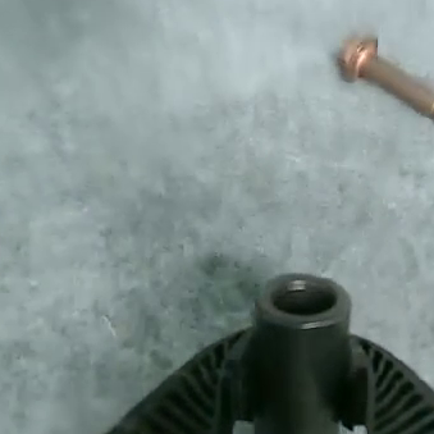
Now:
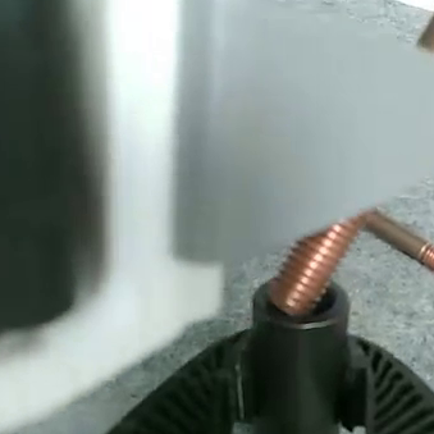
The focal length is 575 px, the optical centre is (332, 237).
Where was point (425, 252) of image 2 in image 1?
out of view
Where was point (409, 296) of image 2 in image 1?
[419, 155]
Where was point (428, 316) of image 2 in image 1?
out of view
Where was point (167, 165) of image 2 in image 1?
out of view
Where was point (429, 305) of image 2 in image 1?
out of view
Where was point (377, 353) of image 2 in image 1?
on the gripper
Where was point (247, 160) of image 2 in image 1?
out of view
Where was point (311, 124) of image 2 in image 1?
out of view
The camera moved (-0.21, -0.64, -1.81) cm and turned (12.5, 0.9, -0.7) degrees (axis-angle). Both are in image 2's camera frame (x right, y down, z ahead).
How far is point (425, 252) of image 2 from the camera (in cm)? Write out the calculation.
In image 1: out of view, so can't triangulate
Estimated depth ≈ 24.7 cm
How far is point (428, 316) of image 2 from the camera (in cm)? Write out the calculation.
In image 1: out of view, so can't triangulate
Estimated depth ≈ 23.1 cm
